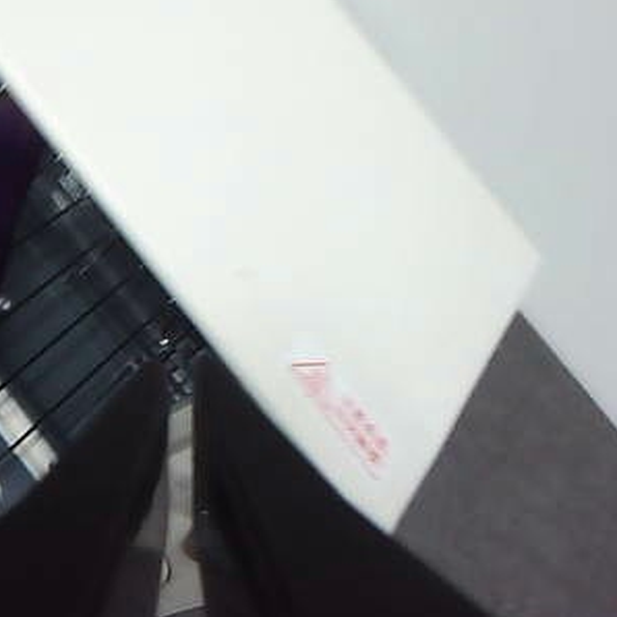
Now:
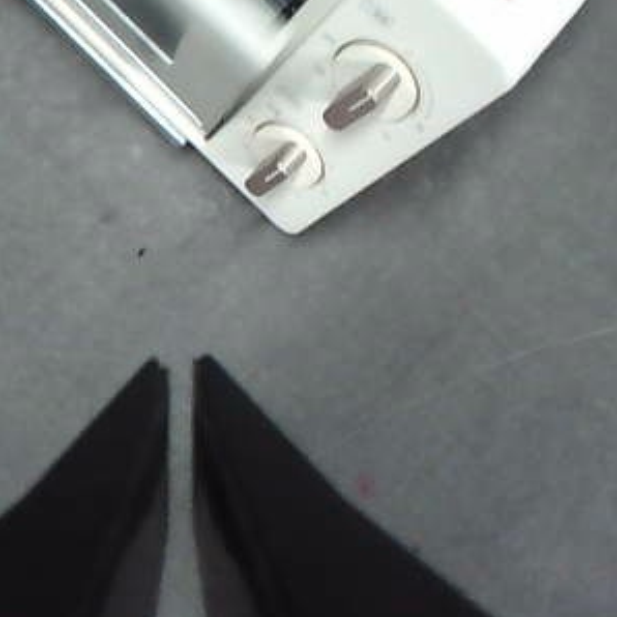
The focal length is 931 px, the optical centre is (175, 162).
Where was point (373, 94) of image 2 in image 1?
hidden
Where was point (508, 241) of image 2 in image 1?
hidden
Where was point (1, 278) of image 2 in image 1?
out of view
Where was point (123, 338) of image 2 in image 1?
out of view
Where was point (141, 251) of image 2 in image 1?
out of view
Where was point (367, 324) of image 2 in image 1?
out of view
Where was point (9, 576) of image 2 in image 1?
on the gripper
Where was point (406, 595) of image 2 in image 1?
on the gripper
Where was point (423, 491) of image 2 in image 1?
out of view
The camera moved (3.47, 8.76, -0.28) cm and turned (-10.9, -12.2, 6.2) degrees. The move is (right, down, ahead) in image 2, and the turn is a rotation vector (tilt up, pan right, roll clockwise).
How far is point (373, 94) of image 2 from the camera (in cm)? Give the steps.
Same point in image 1: hidden, so can't triangulate
Depth by eye ≈ 33.8 cm
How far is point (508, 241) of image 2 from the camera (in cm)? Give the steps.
Same point in image 1: hidden, so can't triangulate
Depth by eye ≈ 55.2 cm
